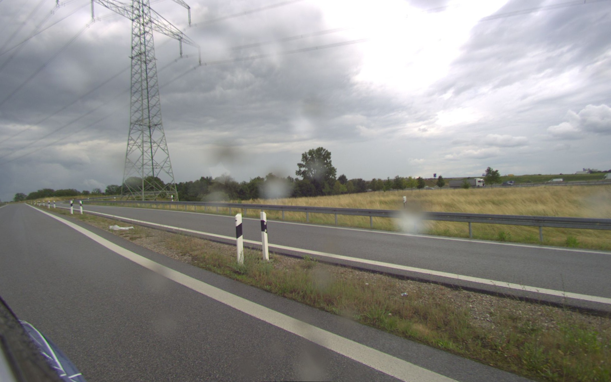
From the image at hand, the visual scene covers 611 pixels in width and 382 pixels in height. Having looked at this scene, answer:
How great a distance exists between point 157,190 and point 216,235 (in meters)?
75.7

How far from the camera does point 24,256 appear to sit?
7.96 m

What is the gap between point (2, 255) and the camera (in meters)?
8.16

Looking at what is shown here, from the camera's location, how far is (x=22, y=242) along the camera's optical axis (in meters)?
10.5

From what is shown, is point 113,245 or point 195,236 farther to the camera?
point 195,236

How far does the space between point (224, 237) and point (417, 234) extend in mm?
6743

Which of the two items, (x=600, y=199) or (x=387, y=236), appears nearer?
(x=387, y=236)

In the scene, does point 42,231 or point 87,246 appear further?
point 42,231

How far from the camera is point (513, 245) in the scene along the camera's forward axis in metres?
9.05

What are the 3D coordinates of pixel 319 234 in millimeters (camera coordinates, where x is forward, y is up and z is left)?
(11222, -1537, -656)

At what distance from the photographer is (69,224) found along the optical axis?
644 inches

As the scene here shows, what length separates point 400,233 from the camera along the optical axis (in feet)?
40.1

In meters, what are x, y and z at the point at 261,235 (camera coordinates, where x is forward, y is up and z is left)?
(10.87, -1.52, 1.33)

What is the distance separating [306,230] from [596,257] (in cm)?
847

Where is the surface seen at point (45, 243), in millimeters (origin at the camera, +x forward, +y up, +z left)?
(10020, -1637, 8040)

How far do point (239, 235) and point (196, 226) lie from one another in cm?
405

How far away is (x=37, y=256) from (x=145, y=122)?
264 ft

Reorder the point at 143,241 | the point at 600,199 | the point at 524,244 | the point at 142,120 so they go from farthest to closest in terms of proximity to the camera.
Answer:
the point at 142,120
the point at 600,199
the point at 143,241
the point at 524,244

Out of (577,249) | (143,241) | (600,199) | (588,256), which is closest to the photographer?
(588,256)

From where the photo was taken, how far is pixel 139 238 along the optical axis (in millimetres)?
10893

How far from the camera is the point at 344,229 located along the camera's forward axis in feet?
43.1

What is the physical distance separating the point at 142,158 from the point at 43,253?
76.2 metres

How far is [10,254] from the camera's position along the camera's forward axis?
841cm
